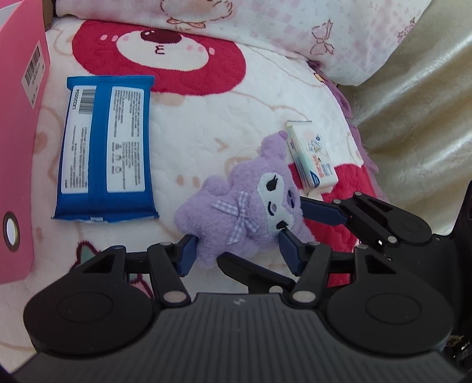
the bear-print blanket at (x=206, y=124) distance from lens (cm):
20.5
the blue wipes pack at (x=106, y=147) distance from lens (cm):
14.1
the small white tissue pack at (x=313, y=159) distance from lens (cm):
22.9
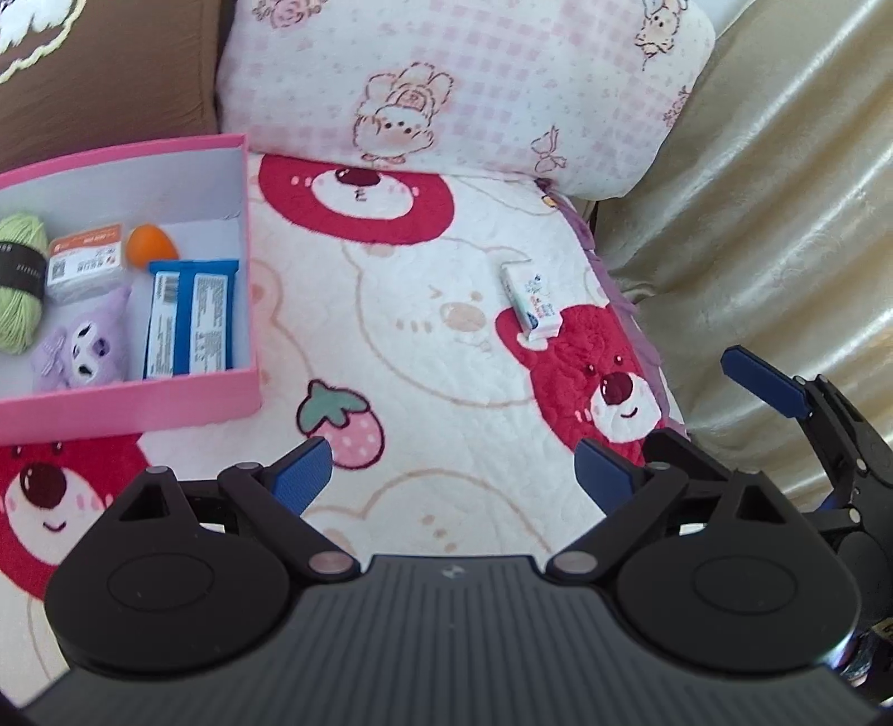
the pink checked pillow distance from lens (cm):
38.5
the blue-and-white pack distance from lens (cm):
28.6
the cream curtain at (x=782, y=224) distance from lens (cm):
49.8
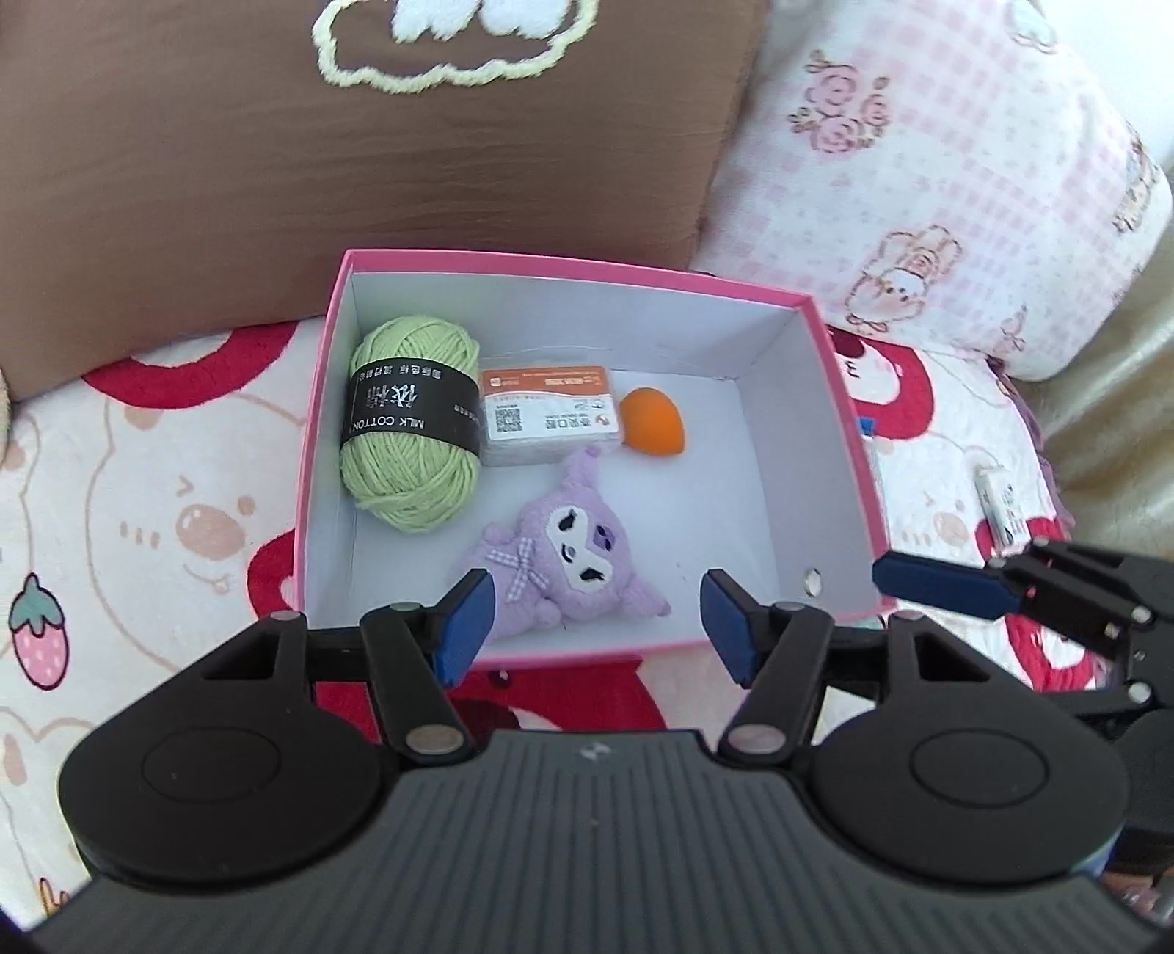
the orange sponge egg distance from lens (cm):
34.3
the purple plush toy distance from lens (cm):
28.5
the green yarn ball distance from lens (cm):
25.9
